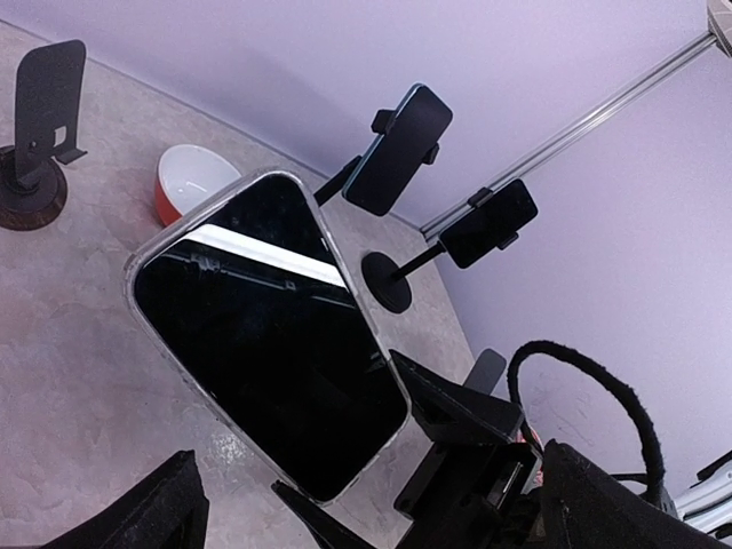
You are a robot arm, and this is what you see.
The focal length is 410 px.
- Depth estimate for the spot at pixel (56, 166), please.
1. 11 inches 2. 7 inches
- 1.
- Is the distance from the camera to the spot at pixel (562, 260) greater than the distance to the phone @ (269, 332)?
1. No 2. Yes
- 2.
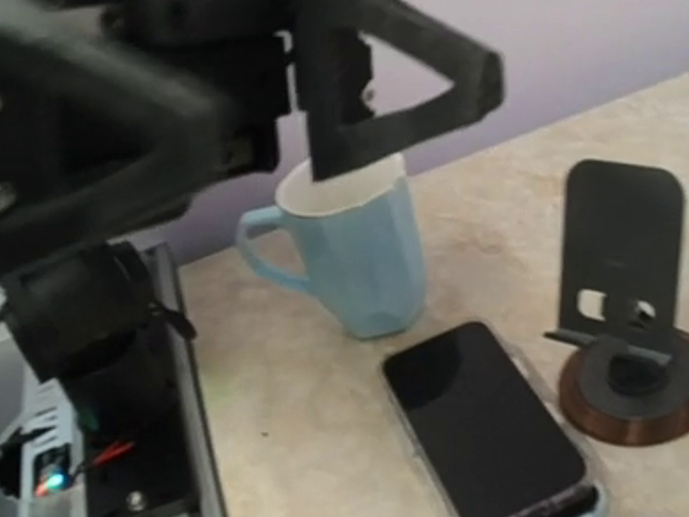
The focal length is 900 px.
- Depth estimate for the spot at pixel (69, 494), please.
1. 22 inches 2. 11 inches
- 1.
- Is the distance from the camera to the blue mug @ (345, 253) greater than the distance to the low easel stand @ (624, 286)?
1. No 2. Yes
- 2.
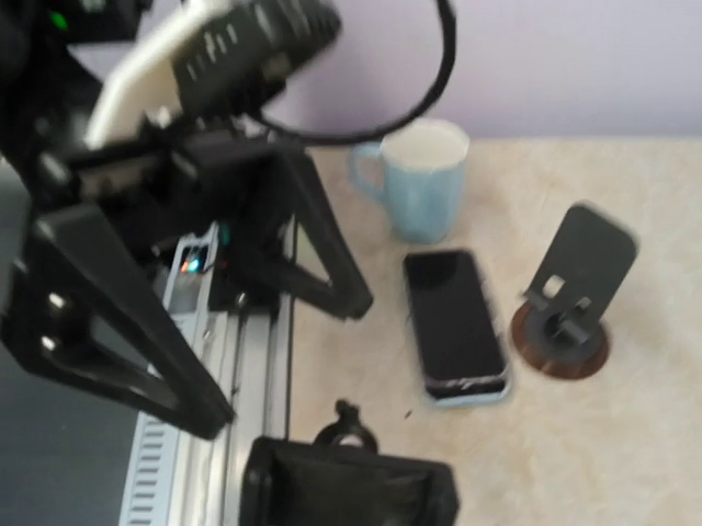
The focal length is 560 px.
- Depth estimate for the light-cased phone @ (454, 323), please.
1. 19 inches 2. 36 inches 3. 69 inches
- 1.
- Is the distance from the camera to the spot at pixel (372, 408) greater than the distance to the spot at pixel (350, 480)?
1. Yes 2. No
- 1.
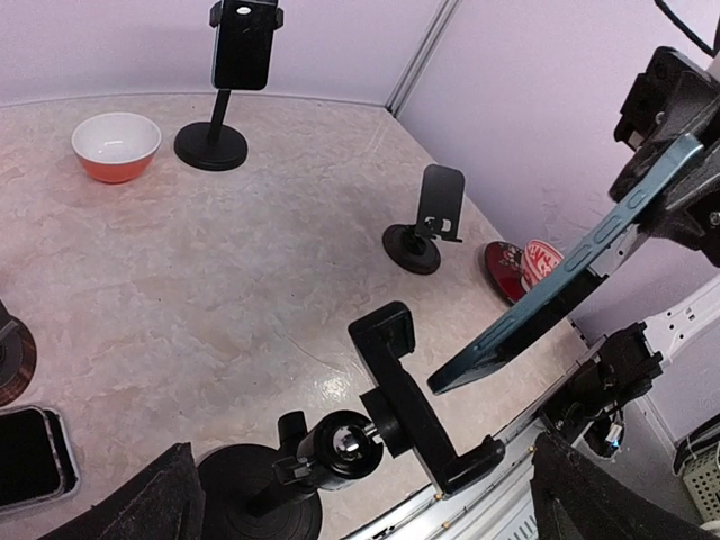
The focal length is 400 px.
- Depth estimate for the phone @ (563, 281), please.
1. 1 inch 2. 5 inches 3. 3 inches 4. 2 inches
- 2.
- Is the distance from the camera to the spot at pixel (164, 104) greater than the distance to the spot at pixel (620, 344)?
1. No 2. Yes
- 2.
